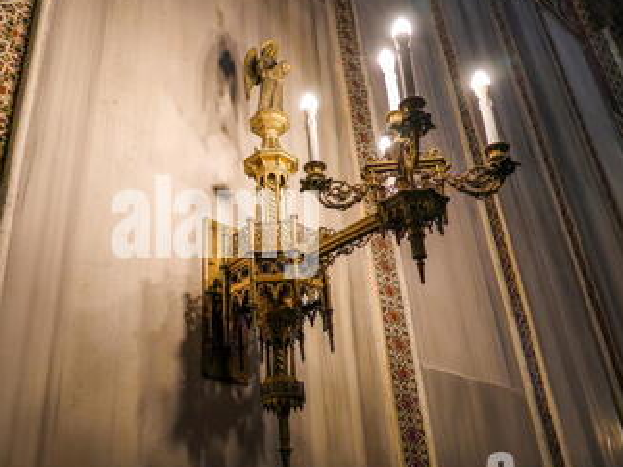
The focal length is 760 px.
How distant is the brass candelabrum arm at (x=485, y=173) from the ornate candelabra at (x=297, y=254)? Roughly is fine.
0.5 m.
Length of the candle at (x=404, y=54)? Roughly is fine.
0.2 m.
